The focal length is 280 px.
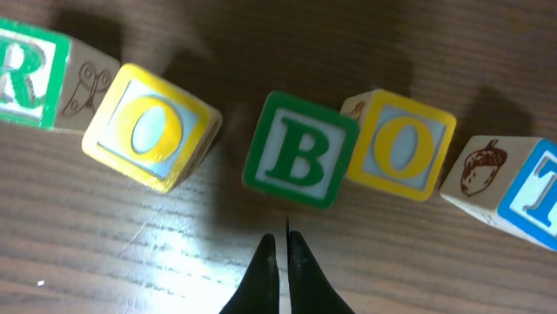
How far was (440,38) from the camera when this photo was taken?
0.118 metres

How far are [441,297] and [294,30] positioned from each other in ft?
0.442

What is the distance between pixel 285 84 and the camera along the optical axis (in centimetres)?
11.5

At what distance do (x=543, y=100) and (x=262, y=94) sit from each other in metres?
0.124

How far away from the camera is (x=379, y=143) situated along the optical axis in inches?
3.48

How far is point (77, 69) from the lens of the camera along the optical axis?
8.5cm

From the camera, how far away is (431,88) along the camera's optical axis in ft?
0.391

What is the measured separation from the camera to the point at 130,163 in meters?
0.084

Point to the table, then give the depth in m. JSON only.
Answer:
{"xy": [104, 262], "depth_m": 0.116}

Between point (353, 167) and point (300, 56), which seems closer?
point (353, 167)

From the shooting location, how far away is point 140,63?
0.110 metres

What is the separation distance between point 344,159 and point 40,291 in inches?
5.23

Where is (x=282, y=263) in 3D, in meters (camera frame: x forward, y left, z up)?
(0.121, -0.003, -0.046)

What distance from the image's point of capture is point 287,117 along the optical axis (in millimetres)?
86

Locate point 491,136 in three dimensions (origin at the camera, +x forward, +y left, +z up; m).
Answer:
(0.112, -0.086, 0.008)

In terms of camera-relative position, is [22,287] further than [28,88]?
Yes
